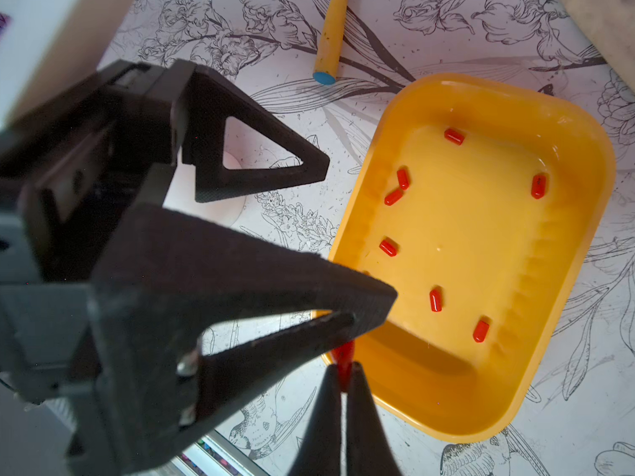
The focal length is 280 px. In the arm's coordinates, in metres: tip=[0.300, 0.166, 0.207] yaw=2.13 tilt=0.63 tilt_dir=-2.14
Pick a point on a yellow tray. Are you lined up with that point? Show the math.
Yellow tray: at (601, 169)
Spot straight below the gripper: (402, 294)
Gap right in the picture ≈ 0.139 m
Gap up in the picture ≈ 0.092 m
Picture right, in the arm's axes = (cos(yaw), sin(yaw)) = (cos(2.13), sin(2.13)) = (-0.531, 0.848)
Picture up, in the arm's axes = (-sin(yaw), cos(yaw)) = (-0.848, -0.531)
Move = gap right × picture right + gap up × picture up = 0.139 × (-0.531, 0.848) + 0.092 × (-0.848, -0.531) = (-0.152, 0.069) m
New position = tip + move = (0.300, 0.166) + (-0.152, 0.069) = (0.148, 0.235) m
Distance to move = √((-0.152)² + 0.069²) = 0.167 m
Lined up (within 0.02 m)? 0.167 ≥ 0.02, so no
